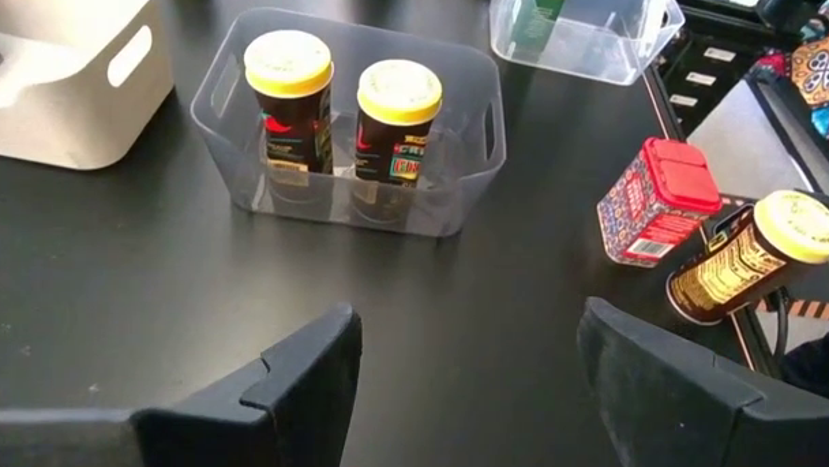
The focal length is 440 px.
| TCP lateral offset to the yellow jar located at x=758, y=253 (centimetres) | right 20.0 |
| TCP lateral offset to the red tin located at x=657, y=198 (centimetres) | right 15.0 |
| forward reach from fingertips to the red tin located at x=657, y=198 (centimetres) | 20.4 |
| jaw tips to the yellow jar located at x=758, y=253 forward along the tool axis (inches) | 6.5 |
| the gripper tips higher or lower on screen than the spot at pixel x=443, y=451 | higher |
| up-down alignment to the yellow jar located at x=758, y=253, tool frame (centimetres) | down 4.4 |
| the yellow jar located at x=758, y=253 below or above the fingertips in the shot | above |
